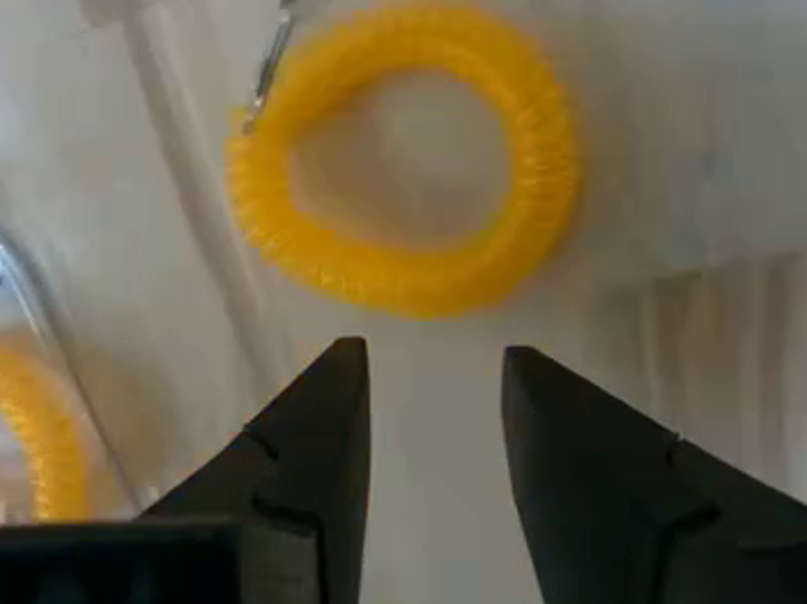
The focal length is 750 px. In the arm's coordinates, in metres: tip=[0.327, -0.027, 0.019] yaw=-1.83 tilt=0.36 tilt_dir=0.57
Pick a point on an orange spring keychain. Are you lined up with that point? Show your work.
Orange spring keychain: at (405, 159)
Where the gripper would land: (462, 351)
Offset right in the image ≈ -0.008 m
Offset up in the image ≈ 0.032 m
Image right, in the arm's axes = (cos(yaw), sin(yaw)) = (cos(-1.83), sin(-1.83)) = (-0.256, -0.967)
Image up, in the arm's axes = (-sin(yaw), cos(yaw)) = (0.967, -0.256)
Move = offset right · image right + offset up · image up = -0.008 · (-0.256, -0.967) + 0.032 · (0.967, -0.256) = (0.033, 0.000) m
Target = tip + move = (0.327, -0.027) + (0.033, 0.000) = (0.360, -0.027) m
Length of the move = √(0.033² + 0.000²) = 0.033 m
Lined up (within 0.02 m)? 0.033 ≥ 0.02, so no
